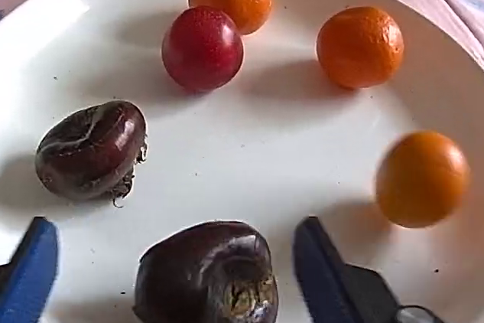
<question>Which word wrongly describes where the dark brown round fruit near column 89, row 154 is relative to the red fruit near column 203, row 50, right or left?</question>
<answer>right</answer>
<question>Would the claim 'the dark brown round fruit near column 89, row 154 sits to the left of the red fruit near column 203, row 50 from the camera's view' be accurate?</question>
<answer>yes</answer>
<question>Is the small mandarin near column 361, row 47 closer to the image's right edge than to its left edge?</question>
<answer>yes</answer>
